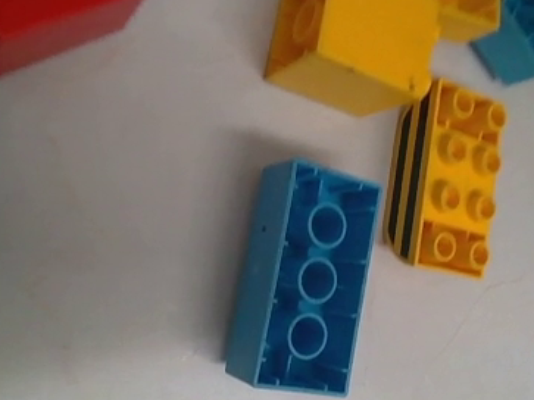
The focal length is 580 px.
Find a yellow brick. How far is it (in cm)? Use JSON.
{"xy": [356, 30], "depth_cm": 16.0}
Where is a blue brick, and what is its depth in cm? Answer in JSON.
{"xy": [300, 291], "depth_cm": 16.2}
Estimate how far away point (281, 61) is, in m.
0.177
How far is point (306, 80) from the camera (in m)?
0.174
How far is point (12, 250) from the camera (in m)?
0.149
